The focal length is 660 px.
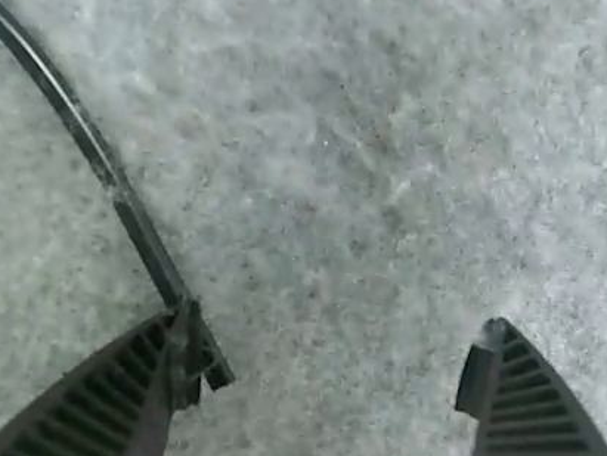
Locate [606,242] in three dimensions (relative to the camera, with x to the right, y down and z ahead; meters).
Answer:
(0.077, 0.004, 0.176)

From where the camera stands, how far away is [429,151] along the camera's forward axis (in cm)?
15.3

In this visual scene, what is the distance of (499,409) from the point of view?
105 mm

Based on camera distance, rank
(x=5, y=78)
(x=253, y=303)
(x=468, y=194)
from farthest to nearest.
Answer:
(x=468, y=194) > (x=253, y=303) > (x=5, y=78)

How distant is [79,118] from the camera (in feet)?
0.393

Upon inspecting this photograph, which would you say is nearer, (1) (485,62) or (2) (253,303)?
(2) (253,303)

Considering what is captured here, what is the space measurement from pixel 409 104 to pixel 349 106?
15mm

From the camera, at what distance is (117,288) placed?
12.4cm

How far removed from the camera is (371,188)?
14.7 cm

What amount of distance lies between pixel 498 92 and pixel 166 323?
0.095 meters

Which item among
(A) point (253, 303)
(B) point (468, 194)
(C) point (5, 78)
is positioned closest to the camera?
(C) point (5, 78)

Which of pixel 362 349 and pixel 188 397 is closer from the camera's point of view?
pixel 188 397

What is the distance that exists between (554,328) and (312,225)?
0.234 feet

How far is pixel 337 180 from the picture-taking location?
0.470 feet

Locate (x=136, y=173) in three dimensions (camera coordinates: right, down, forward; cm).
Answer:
(-3.2, -1.0, 12.5)

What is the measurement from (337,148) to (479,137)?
0.037 m

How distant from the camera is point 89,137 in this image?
0.121 meters

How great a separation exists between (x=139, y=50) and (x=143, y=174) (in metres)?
0.024

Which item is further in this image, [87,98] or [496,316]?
[496,316]

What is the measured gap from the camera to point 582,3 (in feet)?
0.559

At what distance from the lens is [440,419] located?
157 mm

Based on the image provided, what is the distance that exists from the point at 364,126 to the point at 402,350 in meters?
0.051

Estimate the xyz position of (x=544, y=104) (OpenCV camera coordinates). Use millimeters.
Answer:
(58, -30, 166)
